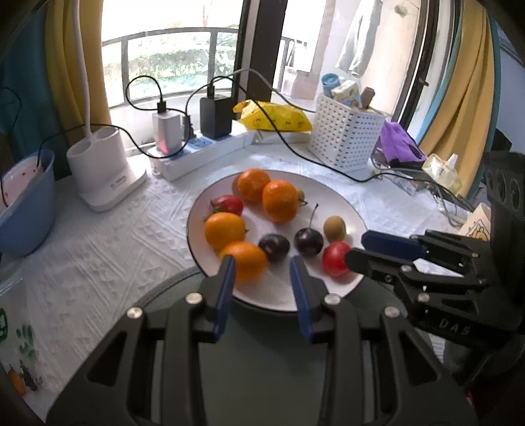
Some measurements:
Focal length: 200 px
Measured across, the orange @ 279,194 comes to 36 millimetres.
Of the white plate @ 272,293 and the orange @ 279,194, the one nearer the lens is the white plate.
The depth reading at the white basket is 272 millimetres.
